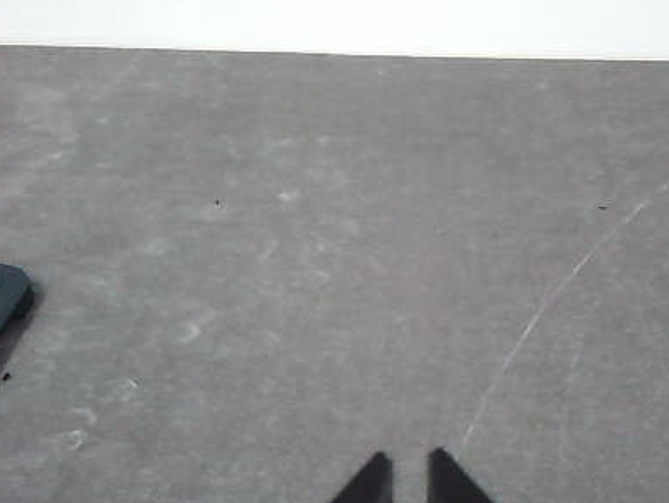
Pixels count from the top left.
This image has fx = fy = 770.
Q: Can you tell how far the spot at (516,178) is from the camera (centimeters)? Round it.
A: ~49 cm
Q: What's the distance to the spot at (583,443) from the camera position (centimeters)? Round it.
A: ~29 cm
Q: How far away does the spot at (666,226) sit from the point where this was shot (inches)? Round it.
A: ~17 in
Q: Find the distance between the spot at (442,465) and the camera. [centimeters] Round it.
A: ~11 cm
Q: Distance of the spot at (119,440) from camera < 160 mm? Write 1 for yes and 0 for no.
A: 0
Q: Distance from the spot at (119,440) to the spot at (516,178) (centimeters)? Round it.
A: ~30 cm
